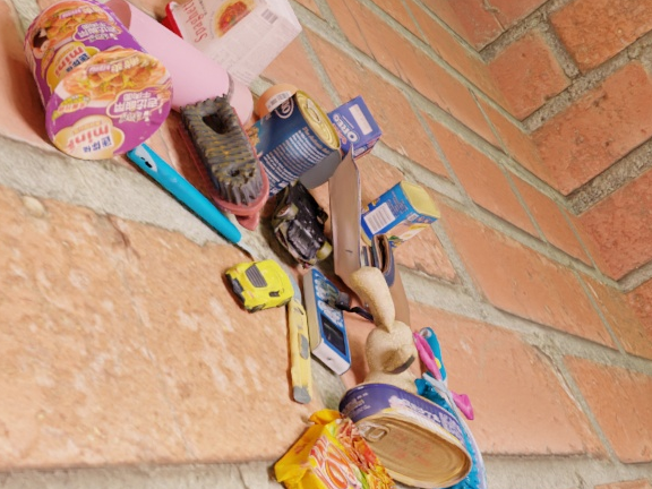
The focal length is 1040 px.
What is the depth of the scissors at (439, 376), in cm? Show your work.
Edge pixels: (419, 330), (468, 420)
True size across the line of sight ~ 10.8 cm
Size in pixels = sqrt((468 - 419)**2 + (420 - 330)**2) = 102 px
Depth = focal length * true size / size in pixels = 1040 * 10.8 / 102 = 110.1 cm
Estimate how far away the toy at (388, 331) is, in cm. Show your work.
Edge pixels: (374, 267), (395, 386)
True size across the line of sight ~ 12.5 cm
Size in pixels = sqrt((395 - 374)**2 + (386 - 267)**2) = 121 px
Depth = focal length * true size / size in pixels = 1040 * 12.5 / 121 = 107.4 cm
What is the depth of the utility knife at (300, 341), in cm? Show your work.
Edge pixels: (295, 280), (302, 404)
True size across the line of sight ~ 12.2 cm
Size in pixels = sqrt((302 - 295)**2 + (404 - 280)**2) = 124 px
Depth = focal length * true size / size in pixels = 1040 * 12.2 / 124 = 102.3 cm
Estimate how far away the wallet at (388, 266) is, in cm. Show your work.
Edge pixels: (379, 236), (397, 320)
True size across the line of sight ~ 10.1 cm
Size in pixels = sqrt((397 - 379)**2 + (320 - 236)**2) = 86 px
Depth = focal length * true size / size in pixels = 1040 * 10.1 / 86 = 122.1 cm
